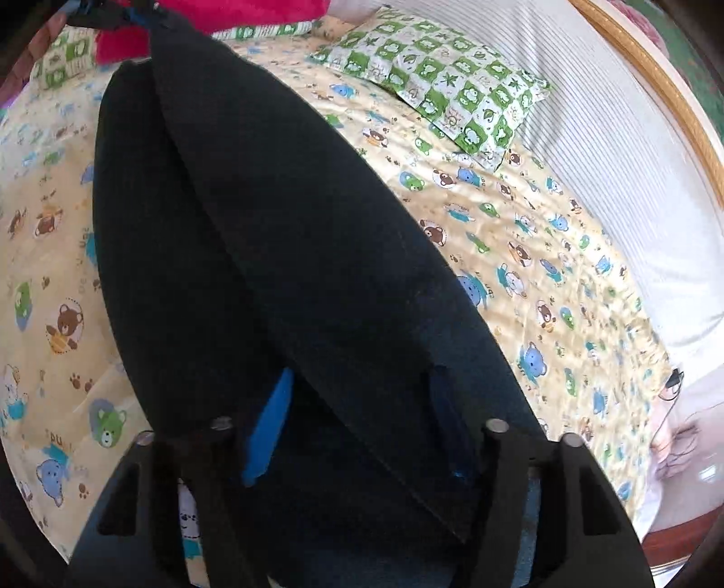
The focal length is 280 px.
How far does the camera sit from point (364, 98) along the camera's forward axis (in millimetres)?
294

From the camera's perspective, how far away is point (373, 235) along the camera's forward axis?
12.7cm

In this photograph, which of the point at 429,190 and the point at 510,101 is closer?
the point at 429,190

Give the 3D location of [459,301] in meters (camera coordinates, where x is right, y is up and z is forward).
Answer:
(0.047, -0.001, 0.125)

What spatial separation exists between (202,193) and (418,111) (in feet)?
1.123

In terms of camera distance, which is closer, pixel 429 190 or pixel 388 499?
pixel 388 499

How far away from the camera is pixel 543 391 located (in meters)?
0.167

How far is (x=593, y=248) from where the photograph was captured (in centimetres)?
34.0

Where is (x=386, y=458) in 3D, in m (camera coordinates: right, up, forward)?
(0.011, -0.062, 0.095)

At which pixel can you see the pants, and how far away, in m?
[271,235], 0.119 m

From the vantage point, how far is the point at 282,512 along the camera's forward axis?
0.247 feet

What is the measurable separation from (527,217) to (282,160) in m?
0.295

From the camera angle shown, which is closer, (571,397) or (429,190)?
(571,397)

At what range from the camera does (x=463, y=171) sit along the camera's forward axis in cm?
30.0

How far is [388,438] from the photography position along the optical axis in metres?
0.098

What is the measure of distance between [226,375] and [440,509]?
0.102m

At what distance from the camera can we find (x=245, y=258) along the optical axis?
0.115 m

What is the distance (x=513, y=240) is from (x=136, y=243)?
0.309m
